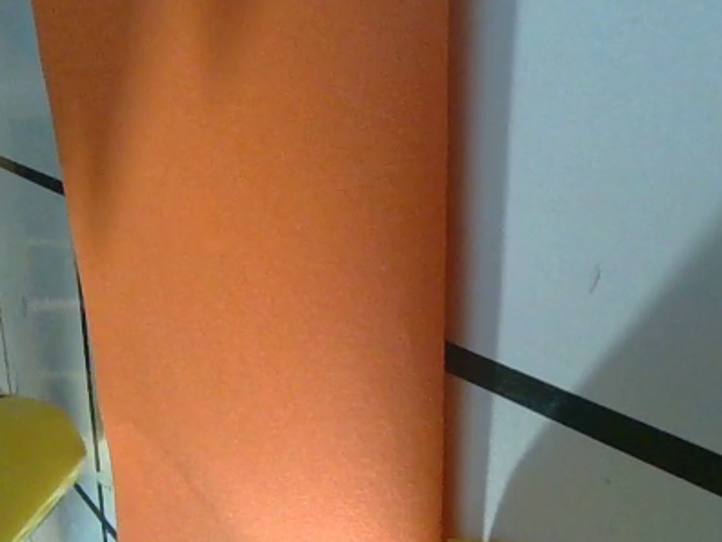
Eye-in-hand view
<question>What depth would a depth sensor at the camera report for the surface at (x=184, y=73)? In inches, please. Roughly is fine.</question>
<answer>4 inches</answer>
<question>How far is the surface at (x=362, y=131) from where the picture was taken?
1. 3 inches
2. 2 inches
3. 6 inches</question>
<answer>1</answer>
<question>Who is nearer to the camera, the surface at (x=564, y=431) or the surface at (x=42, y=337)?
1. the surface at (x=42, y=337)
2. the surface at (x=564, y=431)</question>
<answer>2</answer>
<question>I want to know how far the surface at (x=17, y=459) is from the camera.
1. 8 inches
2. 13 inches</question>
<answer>1</answer>
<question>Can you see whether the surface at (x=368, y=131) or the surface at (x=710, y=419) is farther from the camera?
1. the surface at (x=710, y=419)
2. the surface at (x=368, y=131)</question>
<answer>2</answer>
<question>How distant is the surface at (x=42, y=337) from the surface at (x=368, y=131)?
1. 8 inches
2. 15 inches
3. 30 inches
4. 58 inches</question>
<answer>1</answer>
